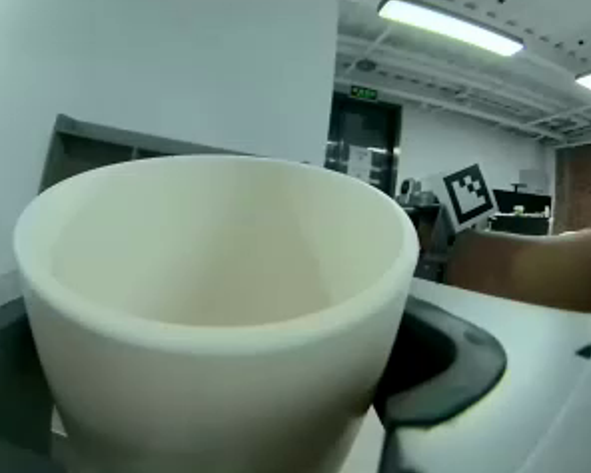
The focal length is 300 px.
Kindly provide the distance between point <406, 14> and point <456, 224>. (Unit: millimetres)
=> 1942
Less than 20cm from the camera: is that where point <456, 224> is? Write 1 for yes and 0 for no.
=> 0
